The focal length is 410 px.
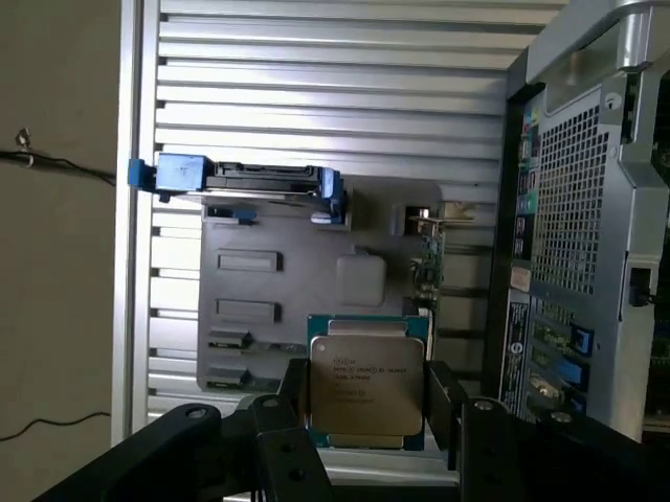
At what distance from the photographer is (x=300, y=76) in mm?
373

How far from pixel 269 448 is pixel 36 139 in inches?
60.38

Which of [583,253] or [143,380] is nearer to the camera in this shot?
[583,253]

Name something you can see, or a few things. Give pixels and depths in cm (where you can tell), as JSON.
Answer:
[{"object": "dull beige floor", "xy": [58, 315], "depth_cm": 124.7}, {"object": "thin black cable", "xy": [63, 166]}, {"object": "cpu", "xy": [366, 386], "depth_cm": 13.5}]

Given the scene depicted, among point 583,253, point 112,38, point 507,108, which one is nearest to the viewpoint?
point 583,253

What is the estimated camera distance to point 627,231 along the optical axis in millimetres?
203

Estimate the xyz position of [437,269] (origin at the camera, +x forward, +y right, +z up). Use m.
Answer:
(0.300, 0.075, -0.010)

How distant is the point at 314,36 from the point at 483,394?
35.6 centimetres

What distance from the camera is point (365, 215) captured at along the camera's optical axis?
1.213 ft

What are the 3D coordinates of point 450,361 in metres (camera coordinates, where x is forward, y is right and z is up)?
(0.383, 0.108, -0.098)

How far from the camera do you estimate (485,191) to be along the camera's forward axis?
14.59 inches

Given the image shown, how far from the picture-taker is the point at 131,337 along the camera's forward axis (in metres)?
0.402

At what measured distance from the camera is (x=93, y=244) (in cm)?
122.4

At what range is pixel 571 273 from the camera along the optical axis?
0.256m

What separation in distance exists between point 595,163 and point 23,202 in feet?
4.887

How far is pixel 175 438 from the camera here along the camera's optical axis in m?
0.086

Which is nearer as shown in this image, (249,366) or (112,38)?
(249,366)

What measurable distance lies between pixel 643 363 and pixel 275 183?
0.690 feet
